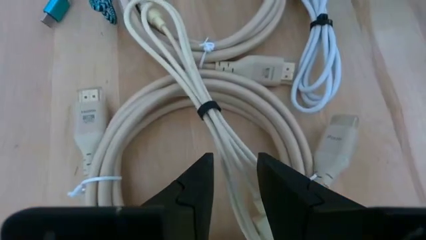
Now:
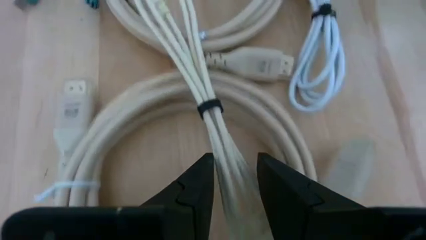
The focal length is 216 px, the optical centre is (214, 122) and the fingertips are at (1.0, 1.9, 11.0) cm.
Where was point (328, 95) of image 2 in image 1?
[327, 97]
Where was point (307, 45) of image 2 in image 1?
[306, 52]
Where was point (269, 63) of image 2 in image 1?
[272, 70]
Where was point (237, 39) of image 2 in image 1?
[242, 48]
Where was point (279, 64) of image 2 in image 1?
[281, 70]
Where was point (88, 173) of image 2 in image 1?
[110, 170]
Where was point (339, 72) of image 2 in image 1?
[336, 75]
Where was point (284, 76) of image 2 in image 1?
[286, 80]
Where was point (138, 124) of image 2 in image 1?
[150, 121]
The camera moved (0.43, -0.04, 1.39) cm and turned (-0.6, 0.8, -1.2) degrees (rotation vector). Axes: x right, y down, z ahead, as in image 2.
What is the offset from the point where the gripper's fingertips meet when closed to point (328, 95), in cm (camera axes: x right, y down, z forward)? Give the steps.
Same point in image 1: (327, 97)
Lens distortion: small
With the camera's turn undone = (327, 97) rotated by (0.6, -0.8, 1.2) degrees = (324, 97)
Disparity in x = 324 - 328 = -4 px, too small to triangulate
Estimated depth ~ 12.0 cm
Right of the camera = (x - centre x) * depth / focal length = (328 - 214) * 12.0 / 216 = 6.3 cm
Down from the camera = (y - centre y) * depth / focal length = (95 - 122) * 12.0 / 216 = -1.5 cm
Offset = (right, down, depth) - fingertips = (6.3, -1.5, 12.0) - (1.0, 1.9, 11.0) = (5.3, -3.4, 1.0) cm
Would the fingertips close on that exact spot? no
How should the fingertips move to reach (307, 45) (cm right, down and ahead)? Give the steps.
Same point in image 1: (306, 52)
Lens distortion: small
With the camera's turn undone = (306, 52) rotated by (0.6, -0.8, 1.2) degrees = (304, 52)
Disparity in y = 52 - 45 = 7 px, too small to triangulate
Estimated depth ~ 13.5 cm
Right of the camera = (x - centre x) * depth / focal length = (307 - 214) * 13.5 / 216 = 5.8 cm
Down from the camera = (y - centre y) * depth / focal length = (45 - 122) * 13.5 / 216 = -4.8 cm
Offset = (right, down, depth) - fingertips = (5.8, -4.8, 13.5) - (1.0, 1.9, 11.0) = (4.8, -6.7, 2.5) cm
Would the fingertips close on that exact spot? no
